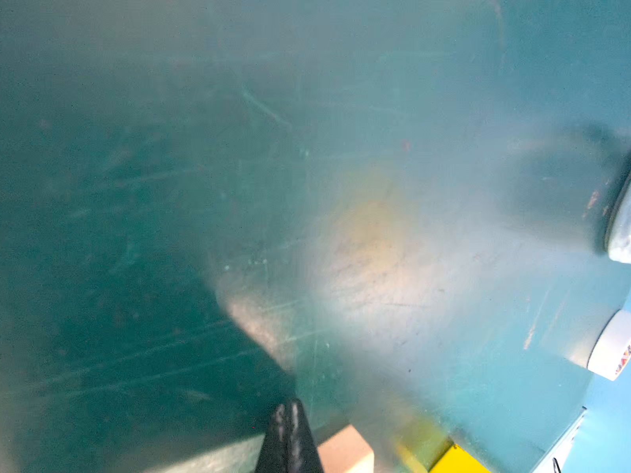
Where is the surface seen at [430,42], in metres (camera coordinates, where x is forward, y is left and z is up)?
(0.089, -0.033, 0.053)

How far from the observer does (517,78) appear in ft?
0.39

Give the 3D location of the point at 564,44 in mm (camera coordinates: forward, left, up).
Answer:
(133, -104, 75)

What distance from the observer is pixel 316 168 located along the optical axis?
0.246 ft

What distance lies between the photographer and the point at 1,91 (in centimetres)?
3.9

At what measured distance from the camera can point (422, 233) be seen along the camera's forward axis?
109 millimetres

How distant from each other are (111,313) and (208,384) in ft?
0.11

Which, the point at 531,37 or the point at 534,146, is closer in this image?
the point at 531,37

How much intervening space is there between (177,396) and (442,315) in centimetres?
12.1

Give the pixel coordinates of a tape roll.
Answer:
[618, 348]

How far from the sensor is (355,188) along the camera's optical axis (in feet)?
0.28

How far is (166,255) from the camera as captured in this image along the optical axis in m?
0.06

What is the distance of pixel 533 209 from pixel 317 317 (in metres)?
0.14

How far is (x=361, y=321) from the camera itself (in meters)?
0.10

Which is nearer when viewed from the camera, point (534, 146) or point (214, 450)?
point (214, 450)

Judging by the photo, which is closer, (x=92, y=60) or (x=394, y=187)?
(x=92, y=60)

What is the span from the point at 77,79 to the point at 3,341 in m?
0.05

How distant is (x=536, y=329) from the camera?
8.75 inches
